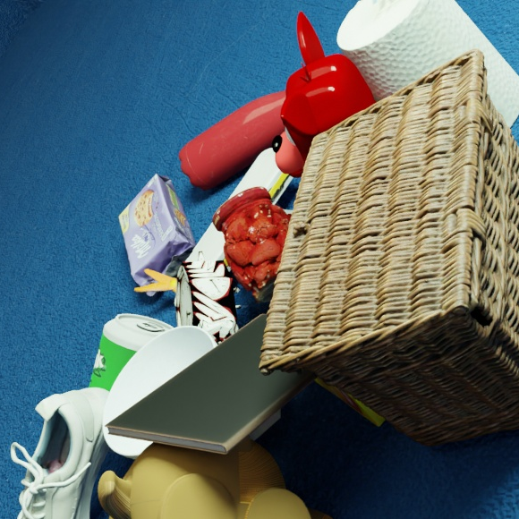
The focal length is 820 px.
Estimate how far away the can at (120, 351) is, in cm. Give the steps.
Endpoints: (89, 386), (157, 319)
Real size ≈ 10.6 cm
Apparent size = √((157 - 89)² + (386 - 319)²) = 95 px
Depth = focal length × real size / apparent size = 820 × 10.6 / 95 = 91.5 cm
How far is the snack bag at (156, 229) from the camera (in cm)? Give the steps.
Endpoints: (155, 174), (138, 284)
Real size ≈ 15.9 cm
Apparent size = √((155 - 138)² + (284 - 174)²) = 111 px
Depth = focal length × real size / apparent size = 820 × 15.9 / 111 = 117.5 cm
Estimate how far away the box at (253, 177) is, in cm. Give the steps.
Endpoints: (272, 148), (193, 261)
Real size ≈ 16.7 cm
Apparent size = √((272 - 193)² + (261 - 148)²) = 138 px
Depth = focal length × real size / apparent size = 820 × 16.7 / 138 = 99.2 cm
